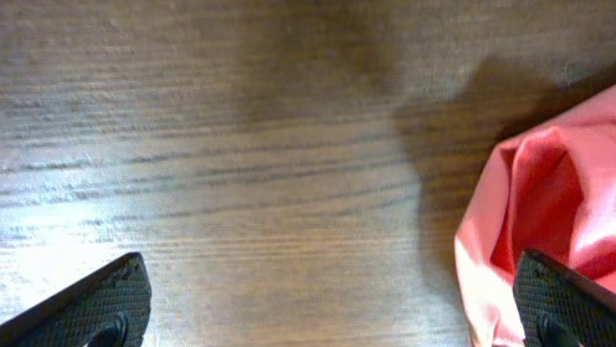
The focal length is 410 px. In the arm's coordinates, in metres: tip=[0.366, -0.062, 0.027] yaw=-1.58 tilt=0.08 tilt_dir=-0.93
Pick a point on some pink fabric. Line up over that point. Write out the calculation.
Pink fabric: pixel (602, 190)
Going straight down, the gripper lands at: (324, 189)
Error right in the picture ≈ 0.081 m
Error up in the picture ≈ 0.007 m
Picture right, in the arm's axes = (cos(yaw), sin(yaw)) = (cos(-1.58), sin(-1.58)) = (-0.009, -1.000)
Picture up, in the arm's axes = (-sin(yaw), cos(yaw)) = (1.000, -0.009)
Move = error right · picture right + error up · picture up = 0.081 · (-0.009, -1.000) + 0.007 · (1.000, -0.009) = (0.006, -0.081) m
Target = tip + move = (0.366, -0.062) + (0.006, -0.081) = (0.372, -0.143) m
Distance to move = √(0.006² + (-0.081)²) = 0.081 m
Lined up before the move (within 0.02 m)? 0.081 ≥ 0.02, so no
